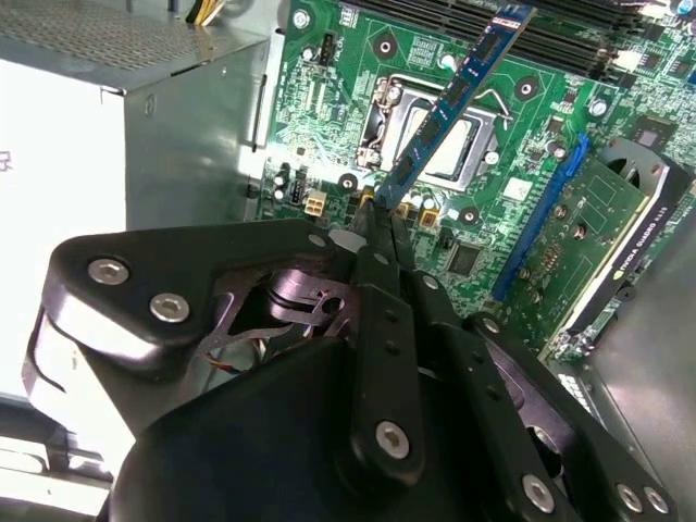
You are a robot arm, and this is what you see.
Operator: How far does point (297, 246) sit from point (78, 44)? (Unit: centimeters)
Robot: Best guess: 8.8 cm.
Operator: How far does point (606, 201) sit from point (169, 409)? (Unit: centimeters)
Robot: Best guess: 19.7 cm.
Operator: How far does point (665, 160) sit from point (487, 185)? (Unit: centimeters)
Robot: Best guess: 8.7 cm.
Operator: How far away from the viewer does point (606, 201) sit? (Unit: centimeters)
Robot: Roughly 19.2 cm.
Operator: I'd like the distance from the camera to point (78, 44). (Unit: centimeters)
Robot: About 12.1 cm.
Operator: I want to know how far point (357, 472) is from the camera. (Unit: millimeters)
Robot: Around 60 mm.
